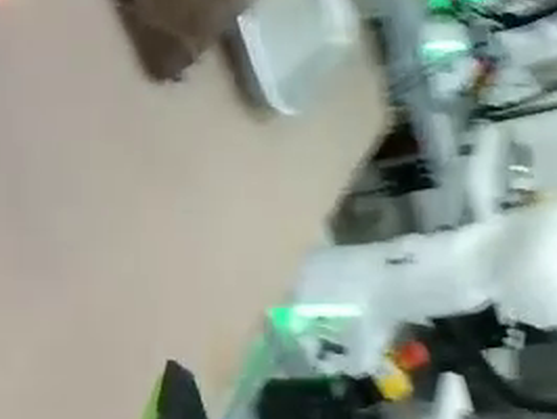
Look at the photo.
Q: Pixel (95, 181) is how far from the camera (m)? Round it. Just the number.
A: 0.48
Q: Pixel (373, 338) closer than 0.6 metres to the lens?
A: no
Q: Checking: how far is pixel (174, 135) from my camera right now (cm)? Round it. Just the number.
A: 57
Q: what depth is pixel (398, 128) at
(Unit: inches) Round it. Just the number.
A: 86
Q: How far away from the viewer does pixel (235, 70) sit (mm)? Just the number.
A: 681
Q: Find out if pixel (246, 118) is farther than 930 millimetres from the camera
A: no
